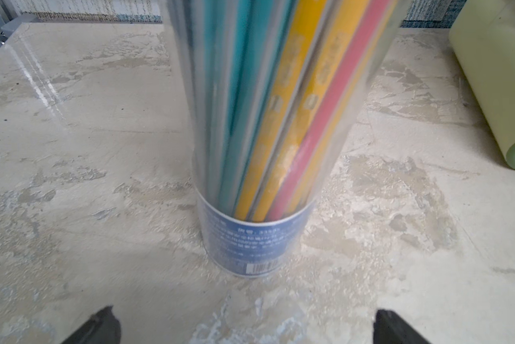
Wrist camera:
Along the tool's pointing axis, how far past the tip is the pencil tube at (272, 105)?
0.8 centimetres.
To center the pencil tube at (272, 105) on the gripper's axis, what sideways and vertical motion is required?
Right: 0.6 centimetres, up: 7.1 centimetres.
